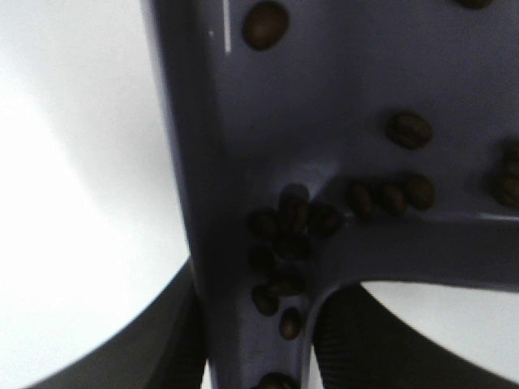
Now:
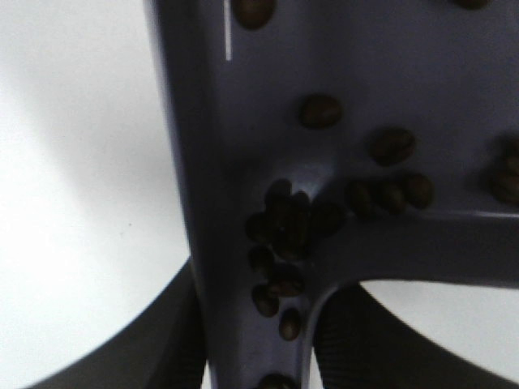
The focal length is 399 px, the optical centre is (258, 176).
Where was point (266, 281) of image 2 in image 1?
moved
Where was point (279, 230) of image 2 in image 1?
moved
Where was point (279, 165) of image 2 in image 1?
moved
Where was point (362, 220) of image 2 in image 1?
moved
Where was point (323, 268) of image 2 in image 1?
on the gripper
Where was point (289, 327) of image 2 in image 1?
moved
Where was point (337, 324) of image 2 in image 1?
on the gripper
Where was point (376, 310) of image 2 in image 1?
on the gripper
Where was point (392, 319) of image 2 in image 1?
on the gripper
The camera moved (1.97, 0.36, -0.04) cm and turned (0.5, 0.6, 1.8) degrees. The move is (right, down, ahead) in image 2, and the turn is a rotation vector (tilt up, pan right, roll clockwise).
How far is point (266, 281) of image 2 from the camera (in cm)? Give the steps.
Same point in image 1: it moved, so can't triangulate
Estimated depth ≈ 11.9 cm
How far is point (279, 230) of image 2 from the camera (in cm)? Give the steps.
Same point in image 1: it moved, so can't triangulate
Estimated depth ≈ 11.2 cm
